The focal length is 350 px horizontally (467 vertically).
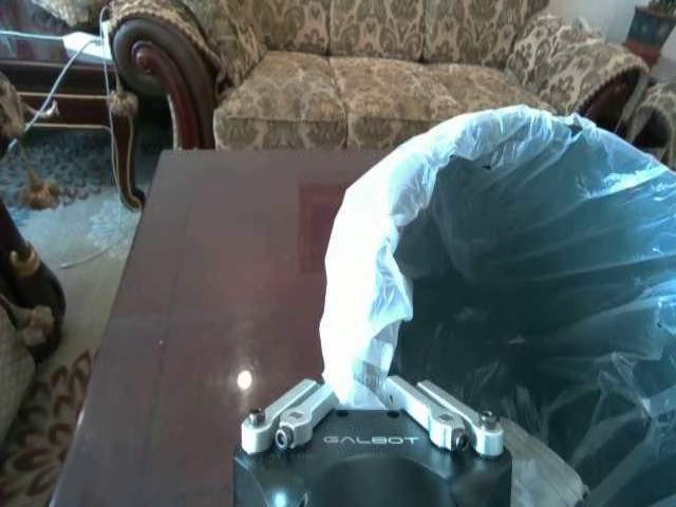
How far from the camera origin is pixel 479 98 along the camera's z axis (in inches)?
62.53

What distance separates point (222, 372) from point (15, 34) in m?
1.50

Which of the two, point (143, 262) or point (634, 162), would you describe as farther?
point (143, 262)

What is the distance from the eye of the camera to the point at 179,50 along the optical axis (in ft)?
3.96

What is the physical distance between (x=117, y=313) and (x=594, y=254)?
2.227 feet

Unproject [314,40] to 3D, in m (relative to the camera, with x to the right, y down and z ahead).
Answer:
(-0.148, -0.815, 1.728)

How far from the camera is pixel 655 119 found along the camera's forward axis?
1.49 meters

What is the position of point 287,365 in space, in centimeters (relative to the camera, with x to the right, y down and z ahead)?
(-9.1, 13.4, 55.9)

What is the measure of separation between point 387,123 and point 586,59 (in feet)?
3.31

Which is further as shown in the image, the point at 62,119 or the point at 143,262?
the point at 62,119

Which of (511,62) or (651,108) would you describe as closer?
(651,108)

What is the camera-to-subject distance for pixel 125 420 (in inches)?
18.85

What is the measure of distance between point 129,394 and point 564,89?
1923 millimetres

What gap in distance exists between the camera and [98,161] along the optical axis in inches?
67.42

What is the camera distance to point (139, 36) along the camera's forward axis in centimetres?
116.9

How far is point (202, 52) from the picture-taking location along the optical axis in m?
1.26

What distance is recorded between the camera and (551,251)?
0.953 ft
